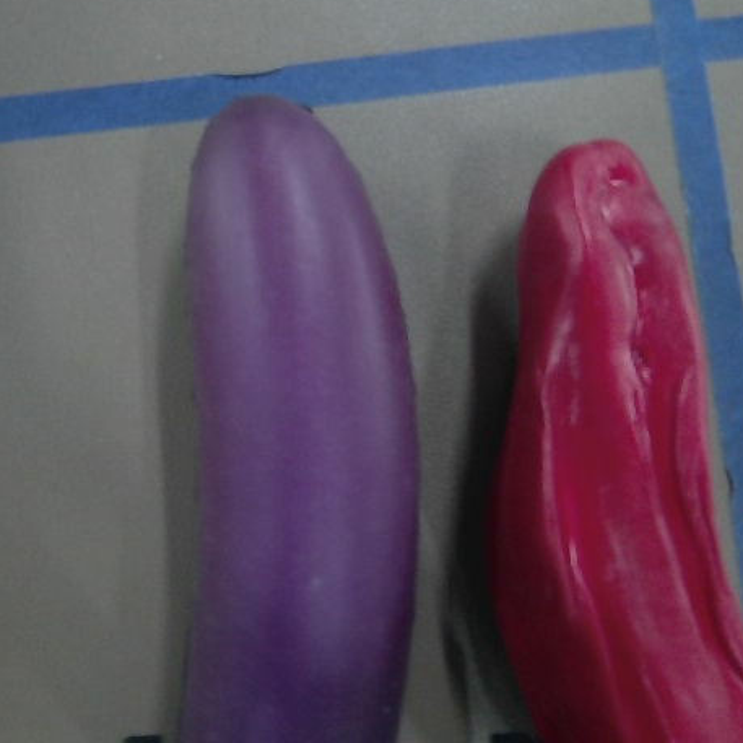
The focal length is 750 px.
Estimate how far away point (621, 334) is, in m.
0.135
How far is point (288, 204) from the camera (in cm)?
13.4
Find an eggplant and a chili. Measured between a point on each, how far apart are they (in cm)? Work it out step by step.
Eggplant: at (296, 451), depth ≈ 12.5 cm
Chili: at (612, 483), depth ≈ 13.1 cm
Gap across the image ≈ 5.5 cm
Depth gap = 13.1 − 12.5 = 0.6 cm
Straight-line distance = √(gap across the image² + depth gap²) = √(5.5² + 0.6²) = 5.5 cm
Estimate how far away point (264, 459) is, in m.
0.125
